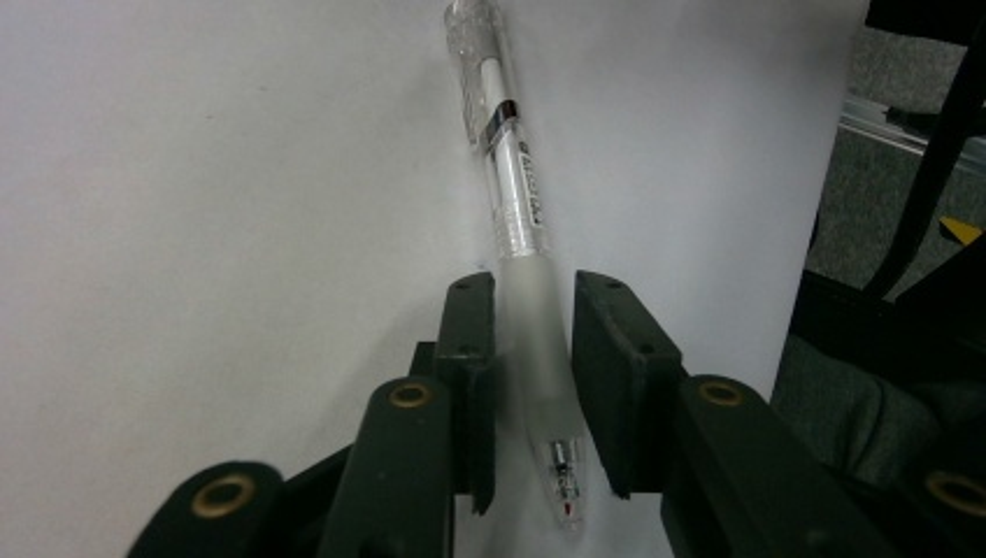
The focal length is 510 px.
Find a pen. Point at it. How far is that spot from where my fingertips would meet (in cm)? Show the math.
Where the fingertips would meet: pixel (538, 308), depth ≈ 11.2 cm
Pen: pixel (473, 24), depth ≈ 13.8 cm
Ahead = object depth − fingertip depth = 13.8 − 11.2 = 2.6 cm
Right of the fingertips ≈ -1.5 cm
Down from the fingertips ≈ -7.6 cm
Total distance = √(ahead² + right² + down²) = √(2.6² + (-1.5)² + (-7.6)²) = 8.2 cm
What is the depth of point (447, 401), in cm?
6.6
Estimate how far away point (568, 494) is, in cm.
9.4
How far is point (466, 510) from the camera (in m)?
0.099
